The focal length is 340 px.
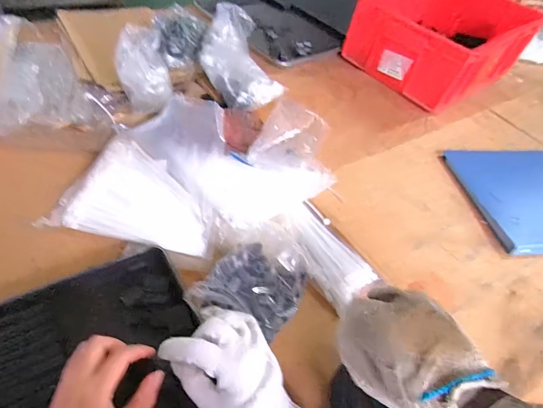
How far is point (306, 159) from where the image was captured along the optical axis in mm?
607

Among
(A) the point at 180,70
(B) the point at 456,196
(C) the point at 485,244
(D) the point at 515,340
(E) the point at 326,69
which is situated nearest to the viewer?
(D) the point at 515,340

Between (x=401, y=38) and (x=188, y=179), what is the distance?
0.571 m

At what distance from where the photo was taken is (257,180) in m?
0.562

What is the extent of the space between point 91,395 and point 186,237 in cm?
24.7

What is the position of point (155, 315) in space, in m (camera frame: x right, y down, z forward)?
(-0.149, 0.142, 0.422)

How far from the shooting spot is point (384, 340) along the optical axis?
319 millimetres

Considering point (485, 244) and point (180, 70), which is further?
point (180, 70)

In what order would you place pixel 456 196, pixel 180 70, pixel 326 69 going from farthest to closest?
pixel 326 69, pixel 180 70, pixel 456 196

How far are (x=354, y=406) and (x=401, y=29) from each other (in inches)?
29.14

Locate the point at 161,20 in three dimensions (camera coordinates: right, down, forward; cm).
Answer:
(-25.3, -41.8, 78.2)

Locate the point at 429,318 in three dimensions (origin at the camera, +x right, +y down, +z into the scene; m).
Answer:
(0.151, 0.111, 0.343)

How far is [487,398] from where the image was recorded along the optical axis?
0.993 feet

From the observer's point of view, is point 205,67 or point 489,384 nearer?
point 489,384

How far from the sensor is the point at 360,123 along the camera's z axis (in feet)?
2.578

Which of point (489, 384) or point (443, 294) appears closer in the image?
point (489, 384)

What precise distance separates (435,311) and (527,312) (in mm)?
269

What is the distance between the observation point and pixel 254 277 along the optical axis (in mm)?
456

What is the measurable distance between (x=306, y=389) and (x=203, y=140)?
1.245 feet

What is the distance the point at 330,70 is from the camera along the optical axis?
866 mm

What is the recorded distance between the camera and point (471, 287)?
527mm

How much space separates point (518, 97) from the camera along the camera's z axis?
3.131 feet

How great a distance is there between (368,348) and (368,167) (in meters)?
0.406
